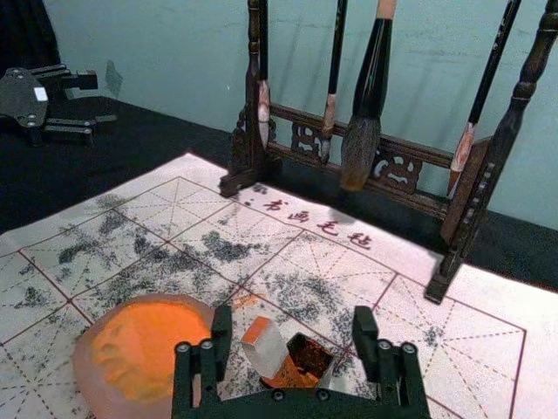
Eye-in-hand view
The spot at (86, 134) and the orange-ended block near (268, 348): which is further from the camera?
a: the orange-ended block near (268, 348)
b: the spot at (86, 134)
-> b
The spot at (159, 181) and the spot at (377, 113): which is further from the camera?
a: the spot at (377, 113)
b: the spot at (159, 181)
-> b
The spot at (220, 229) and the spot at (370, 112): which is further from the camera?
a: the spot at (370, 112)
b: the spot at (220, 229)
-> b
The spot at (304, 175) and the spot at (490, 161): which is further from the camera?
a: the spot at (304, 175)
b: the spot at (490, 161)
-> a
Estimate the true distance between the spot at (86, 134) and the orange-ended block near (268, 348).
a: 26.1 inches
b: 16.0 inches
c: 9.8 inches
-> c
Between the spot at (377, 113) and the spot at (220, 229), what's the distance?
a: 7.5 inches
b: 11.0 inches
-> a
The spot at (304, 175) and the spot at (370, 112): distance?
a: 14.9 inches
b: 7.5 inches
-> b
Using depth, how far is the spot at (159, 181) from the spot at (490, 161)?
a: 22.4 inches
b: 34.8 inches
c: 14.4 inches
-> c
